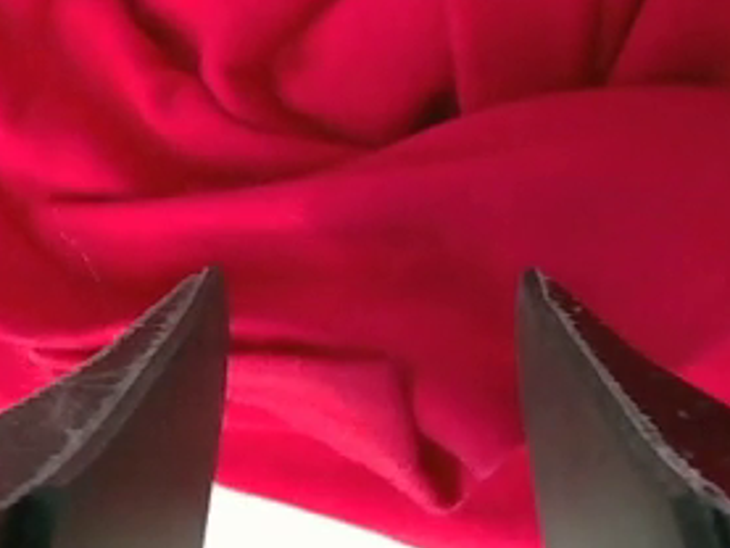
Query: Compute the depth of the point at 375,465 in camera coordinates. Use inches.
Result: 7.0
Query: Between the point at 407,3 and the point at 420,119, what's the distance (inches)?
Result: 0.8
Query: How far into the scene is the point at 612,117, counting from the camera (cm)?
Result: 15.9
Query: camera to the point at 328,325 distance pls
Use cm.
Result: 17.7
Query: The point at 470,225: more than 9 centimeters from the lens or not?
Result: Yes.
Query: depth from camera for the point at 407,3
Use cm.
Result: 17.1
